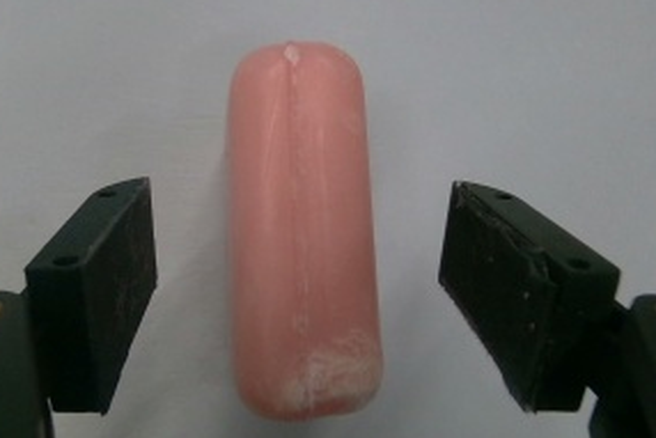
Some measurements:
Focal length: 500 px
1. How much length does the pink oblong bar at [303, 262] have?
75 mm
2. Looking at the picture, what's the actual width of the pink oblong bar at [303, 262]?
29 mm
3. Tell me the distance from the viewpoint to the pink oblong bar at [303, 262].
95 mm
